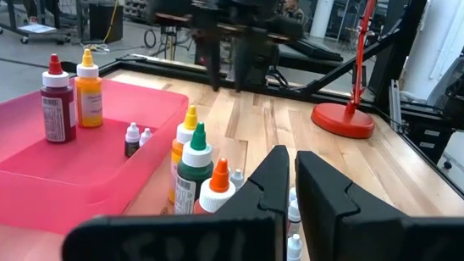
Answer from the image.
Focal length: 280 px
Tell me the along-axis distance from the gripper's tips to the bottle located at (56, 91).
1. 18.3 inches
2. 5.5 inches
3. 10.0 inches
3
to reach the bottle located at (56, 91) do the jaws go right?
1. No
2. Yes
1
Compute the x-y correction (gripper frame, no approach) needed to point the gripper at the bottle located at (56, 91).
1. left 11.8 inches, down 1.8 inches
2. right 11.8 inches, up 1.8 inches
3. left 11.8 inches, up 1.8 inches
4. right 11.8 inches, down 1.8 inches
1
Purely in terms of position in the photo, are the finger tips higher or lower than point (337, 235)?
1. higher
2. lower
1
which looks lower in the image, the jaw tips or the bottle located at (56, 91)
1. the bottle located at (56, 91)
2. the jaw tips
2
